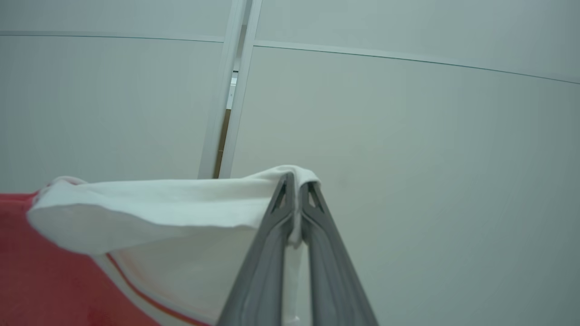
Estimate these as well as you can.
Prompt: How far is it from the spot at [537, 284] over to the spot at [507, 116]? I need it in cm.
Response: ~43.0 centimetres

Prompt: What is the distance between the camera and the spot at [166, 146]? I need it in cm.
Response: Looks like 60.6 centimetres.

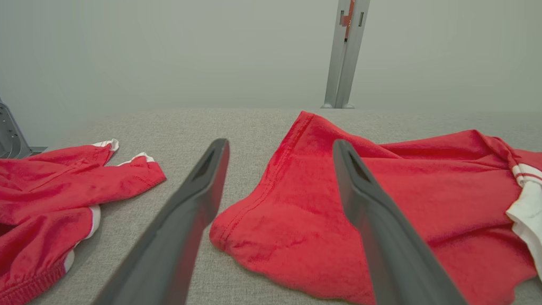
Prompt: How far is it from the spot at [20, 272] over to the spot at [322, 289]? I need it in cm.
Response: ~21.6 centimetres

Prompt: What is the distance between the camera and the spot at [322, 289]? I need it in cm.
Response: Looks like 19.6 centimetres.

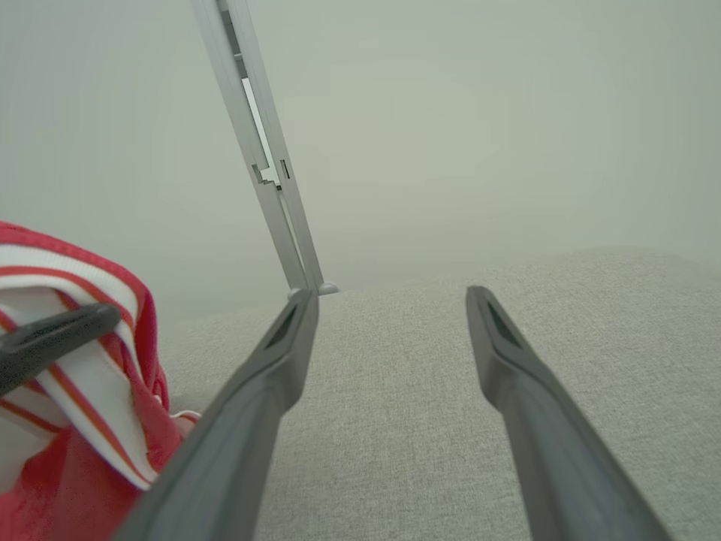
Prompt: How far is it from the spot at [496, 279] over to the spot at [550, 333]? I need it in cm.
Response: ~11.9 centimetres

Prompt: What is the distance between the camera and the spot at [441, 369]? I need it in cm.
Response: Looks like 30.1 centimetres.

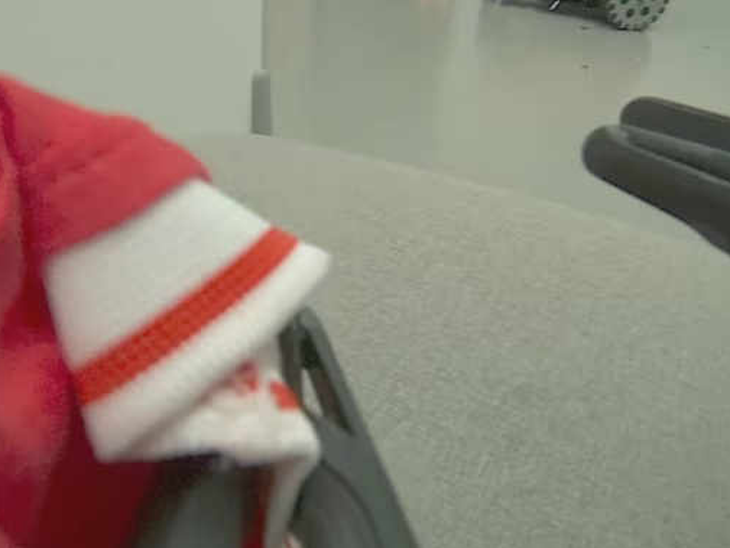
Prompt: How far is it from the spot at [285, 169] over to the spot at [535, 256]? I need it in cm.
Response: ~20.1 centimetres

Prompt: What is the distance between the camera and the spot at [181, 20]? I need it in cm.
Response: Looks like 92.0 centimetres.

